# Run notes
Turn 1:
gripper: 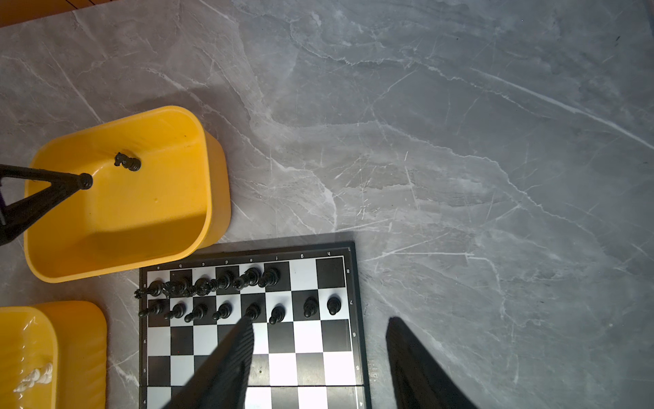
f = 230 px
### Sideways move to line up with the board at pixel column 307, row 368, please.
1.1 cm to the left

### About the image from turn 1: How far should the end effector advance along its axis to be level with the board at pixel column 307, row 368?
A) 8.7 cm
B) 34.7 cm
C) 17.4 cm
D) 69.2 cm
A)

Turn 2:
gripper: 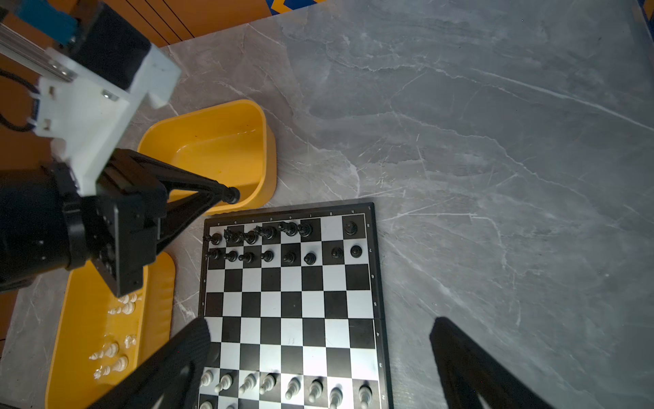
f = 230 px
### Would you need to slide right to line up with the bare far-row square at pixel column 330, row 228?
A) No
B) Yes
B)

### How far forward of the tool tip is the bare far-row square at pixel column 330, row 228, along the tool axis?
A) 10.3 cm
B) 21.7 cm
B)

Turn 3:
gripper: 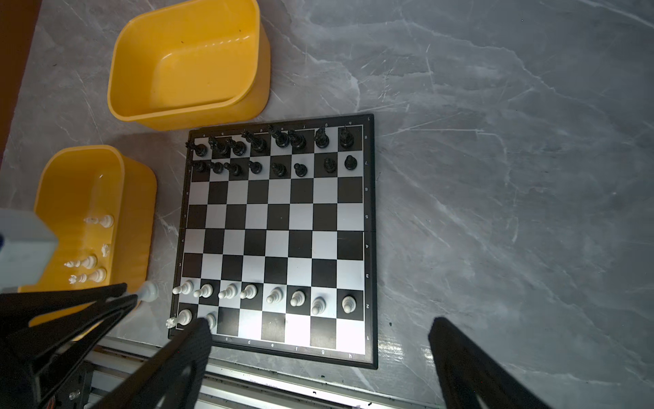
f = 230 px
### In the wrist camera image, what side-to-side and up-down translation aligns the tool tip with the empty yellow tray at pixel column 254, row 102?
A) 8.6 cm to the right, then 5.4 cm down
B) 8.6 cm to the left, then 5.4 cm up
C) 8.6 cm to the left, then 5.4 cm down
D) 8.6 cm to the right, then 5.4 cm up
B)

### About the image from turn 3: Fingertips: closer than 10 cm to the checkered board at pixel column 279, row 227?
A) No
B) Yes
A)

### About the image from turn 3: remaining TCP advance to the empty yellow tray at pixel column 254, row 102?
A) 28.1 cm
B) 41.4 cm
A)

